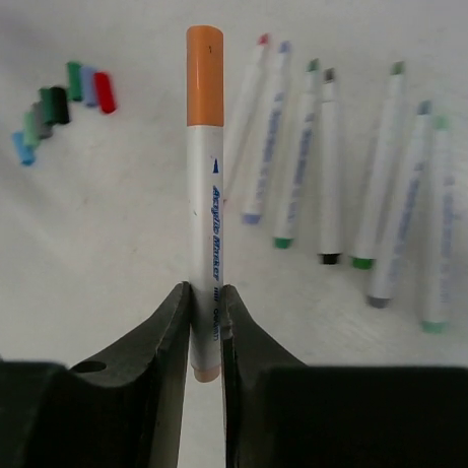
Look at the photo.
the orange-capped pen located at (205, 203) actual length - 5 in.
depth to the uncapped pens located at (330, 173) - 9 in.
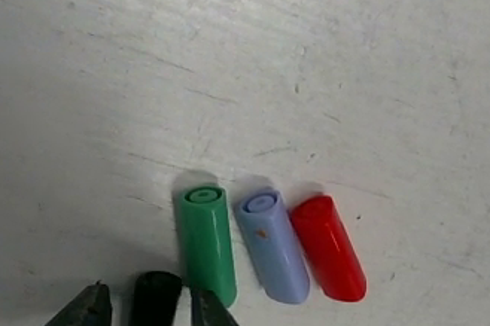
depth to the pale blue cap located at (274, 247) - 6 in.
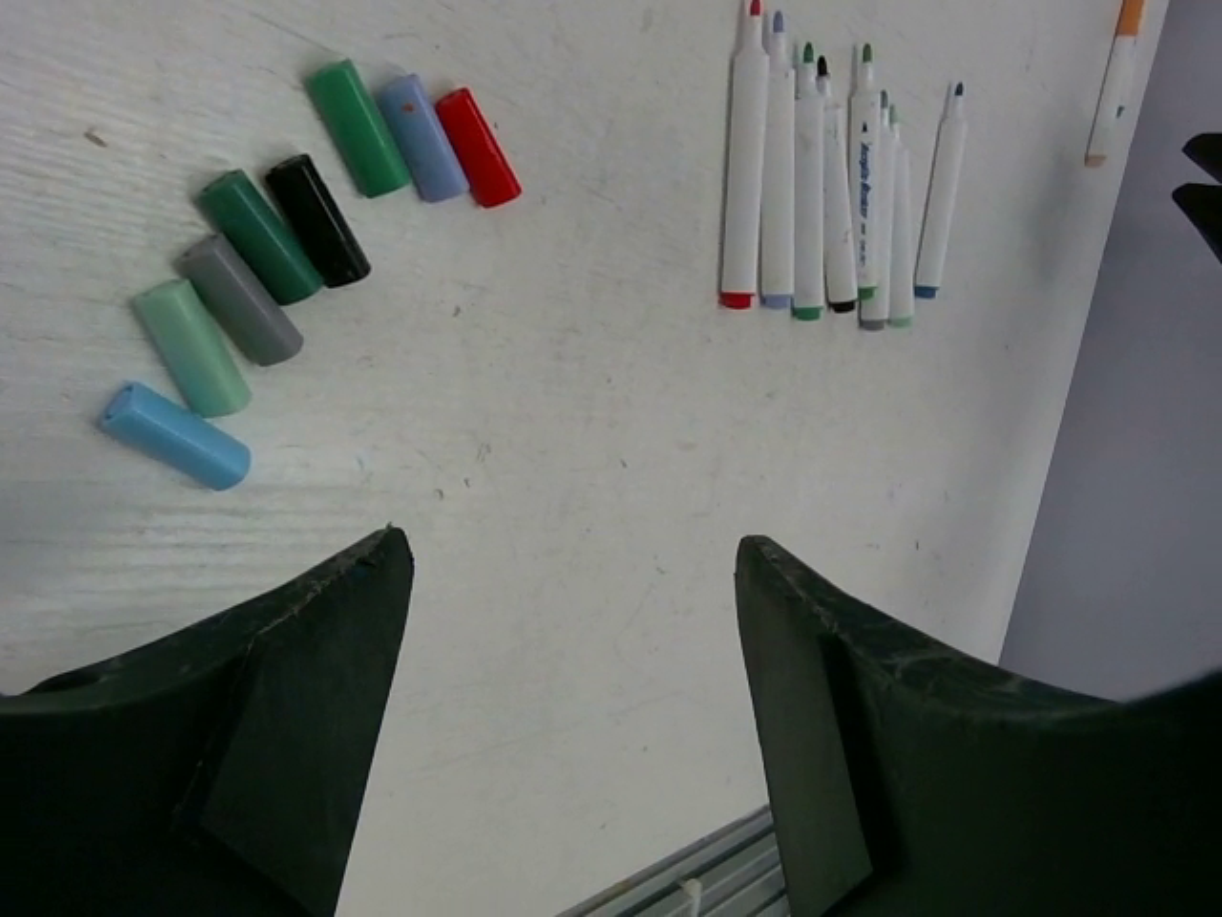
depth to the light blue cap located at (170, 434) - 7 in.
